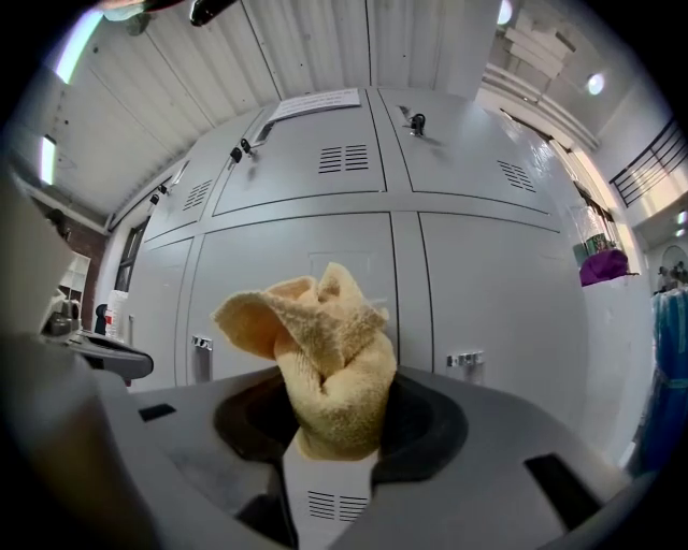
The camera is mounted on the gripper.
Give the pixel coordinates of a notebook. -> can't see any notebook
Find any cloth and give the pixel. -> (320, 353)
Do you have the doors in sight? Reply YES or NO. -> YES
